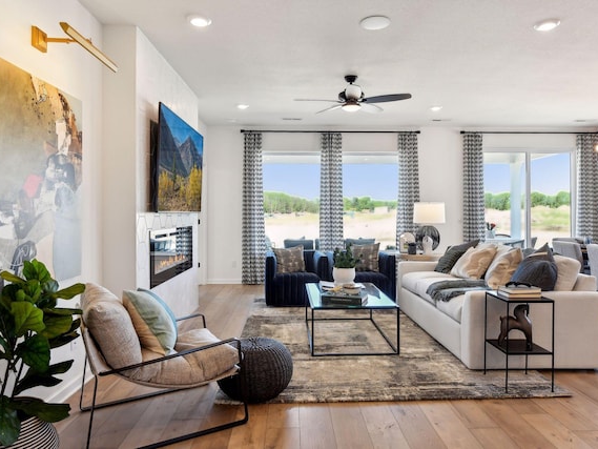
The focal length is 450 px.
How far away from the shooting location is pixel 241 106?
21.0 feet

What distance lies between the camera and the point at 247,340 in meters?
3.10

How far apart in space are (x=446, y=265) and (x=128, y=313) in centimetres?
385

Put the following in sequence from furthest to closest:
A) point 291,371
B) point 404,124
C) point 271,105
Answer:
point 404,124 → point 271,105 → point 291,371

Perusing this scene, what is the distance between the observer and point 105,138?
11.8ft

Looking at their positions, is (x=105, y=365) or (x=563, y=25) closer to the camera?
(x=105, y=365)

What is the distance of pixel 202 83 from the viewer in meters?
5.32

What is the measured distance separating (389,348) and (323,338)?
678 millimetres

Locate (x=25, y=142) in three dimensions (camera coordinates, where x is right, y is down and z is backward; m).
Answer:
(-1.50, -0.45, -2.52)

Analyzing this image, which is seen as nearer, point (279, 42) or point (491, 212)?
point (279, 42)

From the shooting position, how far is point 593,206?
25.6 feet

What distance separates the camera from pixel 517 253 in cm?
424

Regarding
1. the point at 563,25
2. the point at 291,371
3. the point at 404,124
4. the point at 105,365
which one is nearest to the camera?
the point at 105,365

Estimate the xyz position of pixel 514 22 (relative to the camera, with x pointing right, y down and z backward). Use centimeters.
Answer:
(170, -159, -354)

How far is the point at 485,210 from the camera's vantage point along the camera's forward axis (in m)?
7.92

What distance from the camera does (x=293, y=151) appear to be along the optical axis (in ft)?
25.7

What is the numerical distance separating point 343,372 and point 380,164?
5.22 meters

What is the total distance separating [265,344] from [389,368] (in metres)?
1.07

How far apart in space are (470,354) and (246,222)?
16.2 ft

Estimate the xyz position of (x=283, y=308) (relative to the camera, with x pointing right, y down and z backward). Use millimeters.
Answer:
(-202, 1081, -5814)

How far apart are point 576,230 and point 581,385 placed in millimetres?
5650

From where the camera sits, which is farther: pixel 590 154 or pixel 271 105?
pixel 590 154

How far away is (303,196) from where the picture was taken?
8.01 meters
